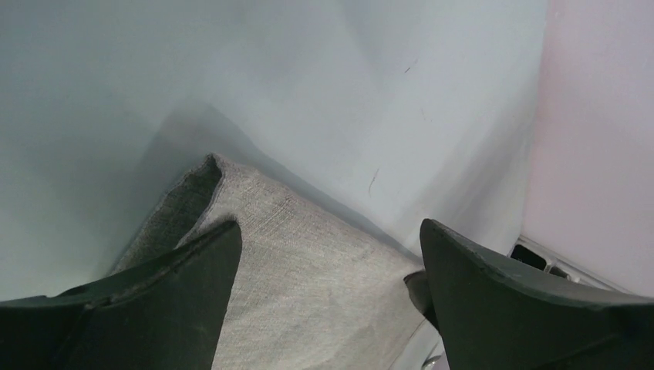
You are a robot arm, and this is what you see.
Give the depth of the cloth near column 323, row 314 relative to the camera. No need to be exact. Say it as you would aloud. Twenty-six centimetres
